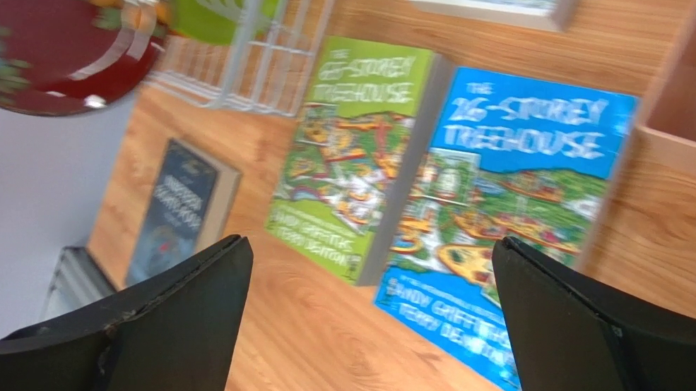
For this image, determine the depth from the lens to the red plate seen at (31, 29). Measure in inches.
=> about 12.1 inches
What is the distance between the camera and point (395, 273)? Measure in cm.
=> about 35.2 centimetres
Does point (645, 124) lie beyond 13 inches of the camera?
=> no
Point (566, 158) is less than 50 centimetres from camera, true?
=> yes
